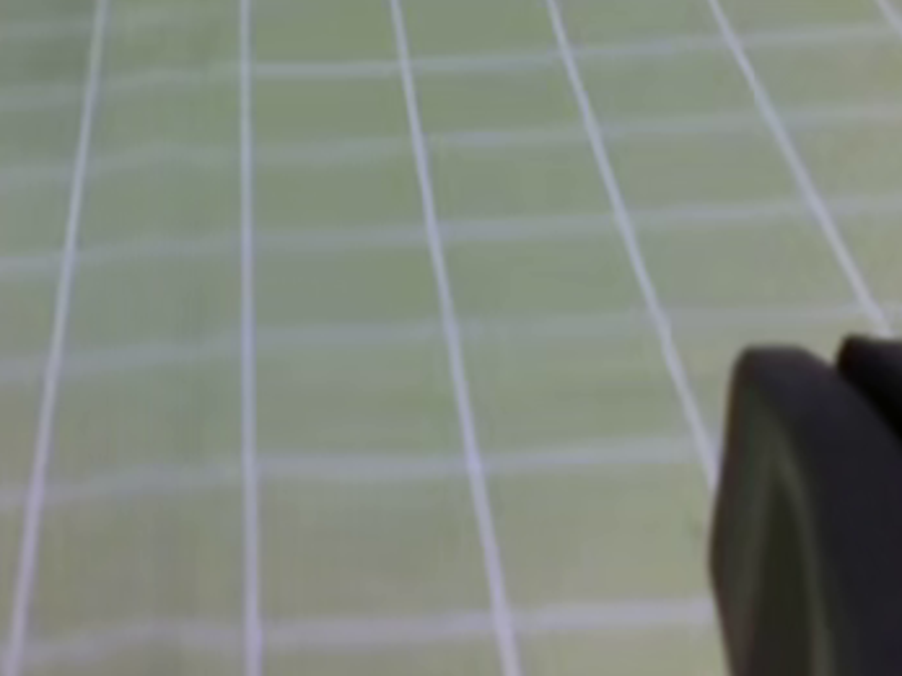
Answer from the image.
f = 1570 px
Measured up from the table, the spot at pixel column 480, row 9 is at 0 centimetres.
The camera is 25 centimetres above the table.
